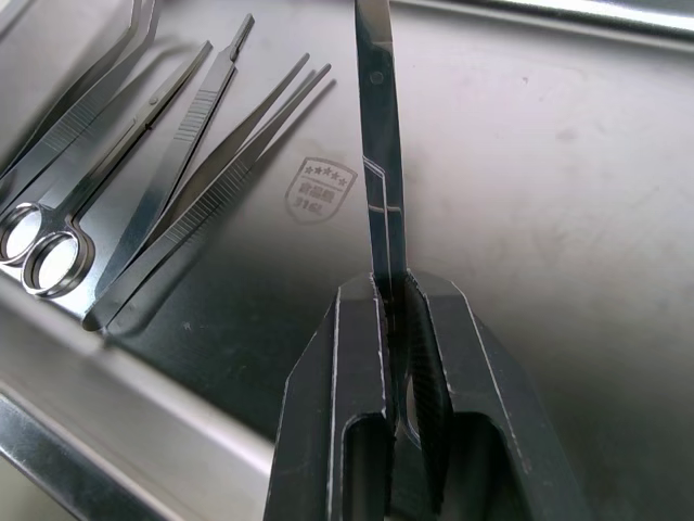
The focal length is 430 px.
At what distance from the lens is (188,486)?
103 millimetres

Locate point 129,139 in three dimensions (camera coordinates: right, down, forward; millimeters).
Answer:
(-82, -45, 162)

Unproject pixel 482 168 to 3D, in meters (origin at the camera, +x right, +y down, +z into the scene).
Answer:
(0.042, -0.027, 0.129)

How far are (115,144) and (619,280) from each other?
0.573 ft

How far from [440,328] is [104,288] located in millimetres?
110

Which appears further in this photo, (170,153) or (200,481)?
(170,153)

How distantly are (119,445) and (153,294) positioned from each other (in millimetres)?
42

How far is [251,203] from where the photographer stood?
0.138 meters

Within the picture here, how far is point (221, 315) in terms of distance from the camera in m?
0.121

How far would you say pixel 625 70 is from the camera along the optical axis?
0.133m

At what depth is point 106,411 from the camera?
116 millimetres

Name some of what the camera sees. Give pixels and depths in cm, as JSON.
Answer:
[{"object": "thin silver instrument", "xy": [376, 129], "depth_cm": 9.6}]

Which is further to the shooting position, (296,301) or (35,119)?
(35,119)

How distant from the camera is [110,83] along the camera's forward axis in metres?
0.176

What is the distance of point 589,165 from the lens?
12.4 centimetres

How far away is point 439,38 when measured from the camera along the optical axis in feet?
0.500

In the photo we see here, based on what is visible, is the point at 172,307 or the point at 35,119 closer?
the point at 172,307

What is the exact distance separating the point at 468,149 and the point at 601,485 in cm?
9.5
